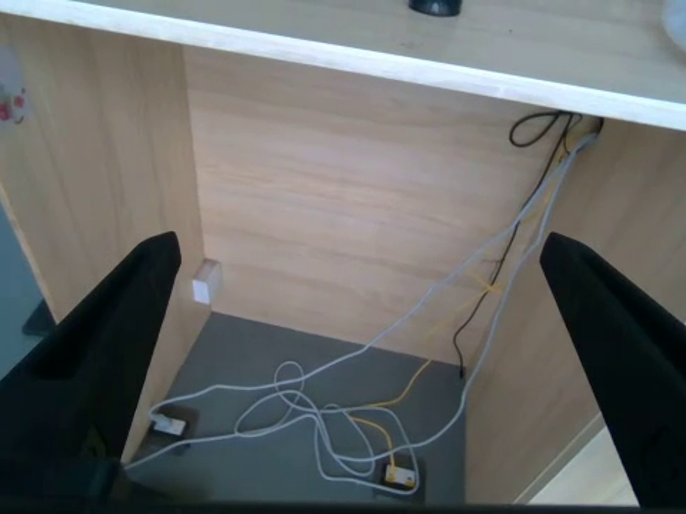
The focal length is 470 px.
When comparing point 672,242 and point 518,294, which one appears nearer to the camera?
point 672,242

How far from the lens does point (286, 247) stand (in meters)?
1.12

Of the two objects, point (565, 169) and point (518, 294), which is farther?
point (518, 294)

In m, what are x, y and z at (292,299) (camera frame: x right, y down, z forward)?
(-0.129, 0.112, 1.234)

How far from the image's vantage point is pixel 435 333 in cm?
122.3

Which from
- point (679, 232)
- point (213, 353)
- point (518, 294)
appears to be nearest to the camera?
point (679, 232)

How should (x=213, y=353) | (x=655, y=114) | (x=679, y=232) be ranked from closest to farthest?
(x=655, y=114)
(x=679, y=232)
(x=213, y=353)

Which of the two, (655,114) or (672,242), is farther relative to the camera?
(672,242)

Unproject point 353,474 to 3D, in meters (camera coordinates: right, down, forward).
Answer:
(0.026, 0.493, 1.067)

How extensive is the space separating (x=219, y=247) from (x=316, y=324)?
334mm

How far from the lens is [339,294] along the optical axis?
1.20 m

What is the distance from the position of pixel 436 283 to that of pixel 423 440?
377 mm

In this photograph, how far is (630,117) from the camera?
1.173 feet

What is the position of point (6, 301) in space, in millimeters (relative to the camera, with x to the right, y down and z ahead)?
(-931, 125, 1293)

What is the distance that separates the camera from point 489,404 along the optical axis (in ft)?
3.38

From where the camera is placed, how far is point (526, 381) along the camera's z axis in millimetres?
864

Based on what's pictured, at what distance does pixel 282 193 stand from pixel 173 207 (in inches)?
8.92

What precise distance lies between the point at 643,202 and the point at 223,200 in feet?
2.59

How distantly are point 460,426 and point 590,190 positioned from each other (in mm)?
661

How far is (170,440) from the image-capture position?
107.5cm

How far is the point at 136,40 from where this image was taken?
72.8 cm

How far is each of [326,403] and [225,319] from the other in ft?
1.20

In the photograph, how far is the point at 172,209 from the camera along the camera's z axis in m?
0.96
